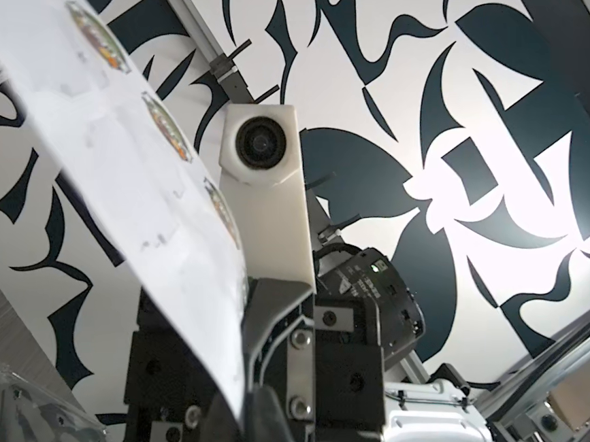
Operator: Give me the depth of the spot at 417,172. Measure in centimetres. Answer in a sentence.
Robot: The spot at 417,172 lies at roughly 79.1 cm from the camera.
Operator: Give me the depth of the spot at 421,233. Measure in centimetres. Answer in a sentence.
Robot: The spot at 421,233 lies at roughly 80.7 cm from the camera.
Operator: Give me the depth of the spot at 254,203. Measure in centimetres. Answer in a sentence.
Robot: The spot at 254,203 lies at roughly 17.8 cm from the camera.
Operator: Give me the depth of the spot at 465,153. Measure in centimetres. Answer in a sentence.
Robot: The spot at 465,153 lies at roughly 80.0 cm from the camera.
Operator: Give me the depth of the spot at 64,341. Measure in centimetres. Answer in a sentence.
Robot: The spot at 64,341 lies at roughly 72.7 cm from the camera.
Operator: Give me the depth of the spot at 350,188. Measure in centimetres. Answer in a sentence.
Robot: The spot at 350,188 lies at roughly 77.5 cm from the camera.
